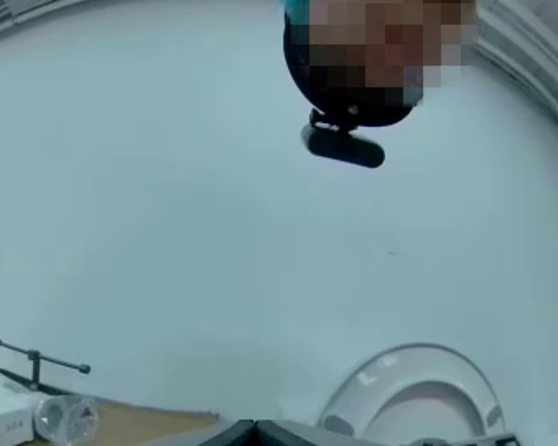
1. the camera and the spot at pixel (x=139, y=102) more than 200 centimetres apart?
no
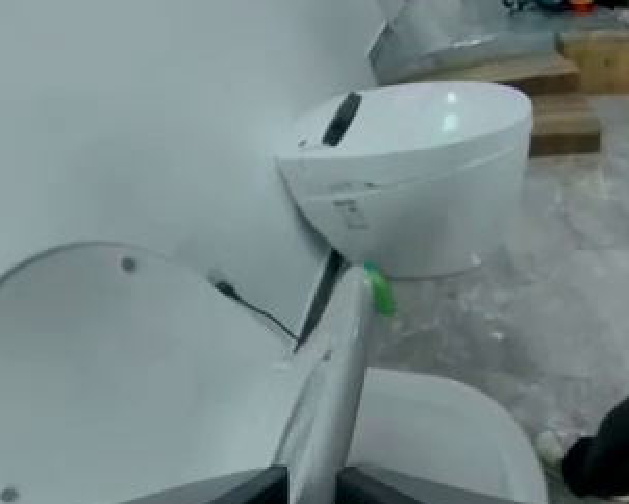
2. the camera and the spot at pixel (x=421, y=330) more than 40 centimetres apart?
yes
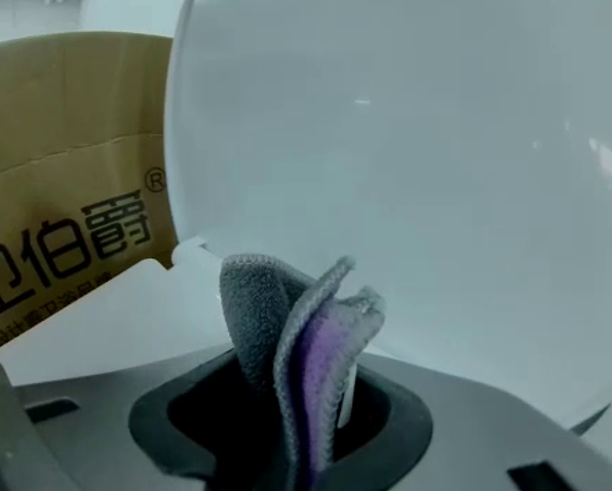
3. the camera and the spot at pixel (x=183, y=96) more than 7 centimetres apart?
yes
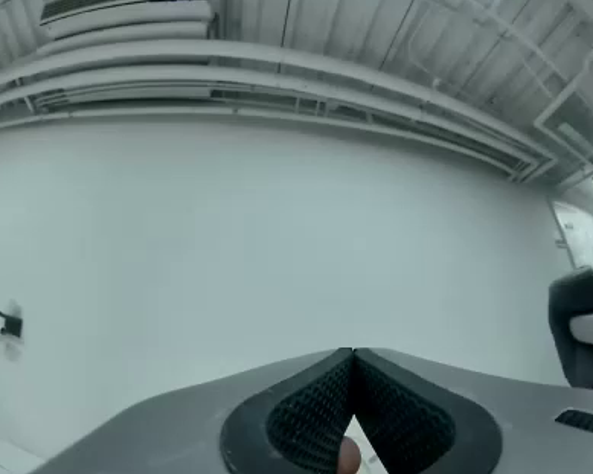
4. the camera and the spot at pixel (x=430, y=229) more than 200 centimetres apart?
no
